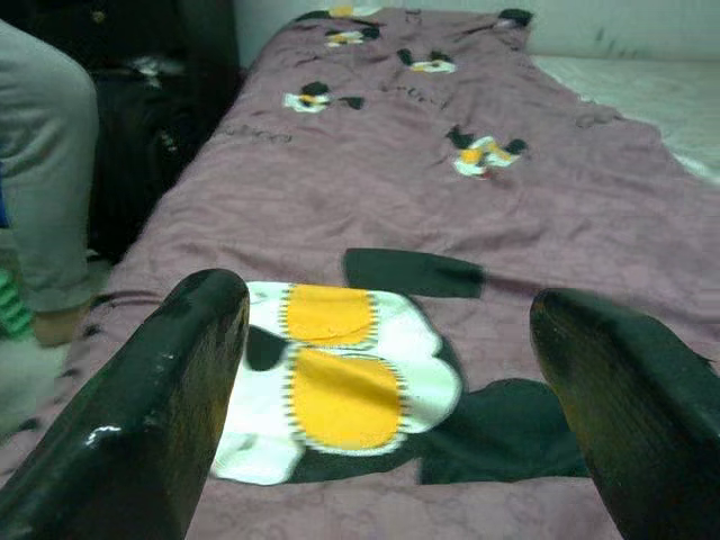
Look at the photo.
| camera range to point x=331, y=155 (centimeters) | 55.9 |
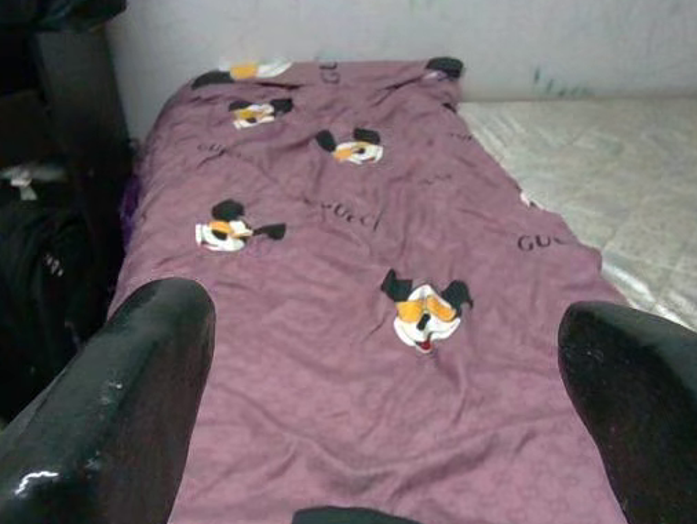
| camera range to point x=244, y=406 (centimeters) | 53.1 |
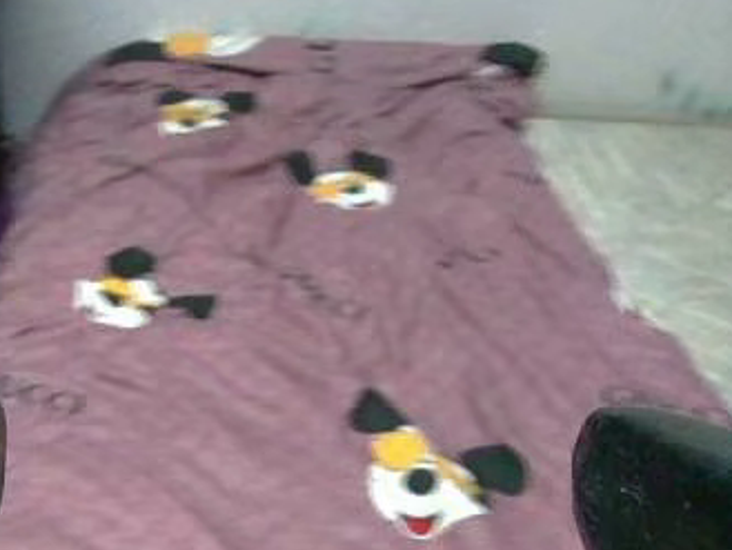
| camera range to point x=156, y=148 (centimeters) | 103.0 |
